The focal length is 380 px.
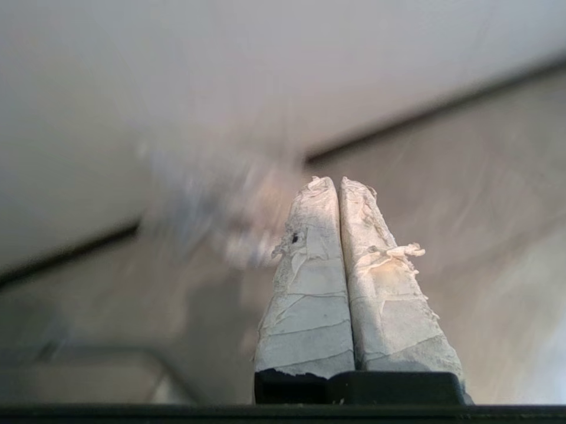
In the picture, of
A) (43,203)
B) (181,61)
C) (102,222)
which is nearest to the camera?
(181,61)

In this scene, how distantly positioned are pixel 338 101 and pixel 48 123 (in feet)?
1.68

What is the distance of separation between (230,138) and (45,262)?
477 millimetres

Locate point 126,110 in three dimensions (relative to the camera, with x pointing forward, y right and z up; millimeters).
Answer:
(605, -242, 158)

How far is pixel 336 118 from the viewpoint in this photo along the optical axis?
0.82 meters

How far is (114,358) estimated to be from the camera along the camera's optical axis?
0.74 m

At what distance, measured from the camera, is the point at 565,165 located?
85.7cm

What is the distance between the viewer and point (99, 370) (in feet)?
2.41

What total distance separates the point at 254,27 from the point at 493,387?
2.367ft

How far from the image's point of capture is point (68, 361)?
0.75m

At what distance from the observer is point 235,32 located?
22.33 inches

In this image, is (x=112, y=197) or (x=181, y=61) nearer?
(x=181, y=61)

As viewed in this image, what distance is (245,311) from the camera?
2.501 ft

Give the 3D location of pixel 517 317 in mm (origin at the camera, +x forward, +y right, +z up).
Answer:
(705, 449, -202)

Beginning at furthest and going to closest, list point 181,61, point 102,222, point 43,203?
point 102,222 → point 43,203 → point 181,61

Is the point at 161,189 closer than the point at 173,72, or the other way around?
the point at 173,72

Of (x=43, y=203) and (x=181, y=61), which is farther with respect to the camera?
(x=43, y=203)

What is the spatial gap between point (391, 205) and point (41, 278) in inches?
30.50

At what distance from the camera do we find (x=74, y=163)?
65.1cm

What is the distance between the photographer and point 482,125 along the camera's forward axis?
0.94 metres

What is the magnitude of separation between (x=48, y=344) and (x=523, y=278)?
952mm

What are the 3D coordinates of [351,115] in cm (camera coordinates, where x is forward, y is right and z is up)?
(83.5, 15.1, 21.3)

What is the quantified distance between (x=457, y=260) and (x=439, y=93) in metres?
0.41
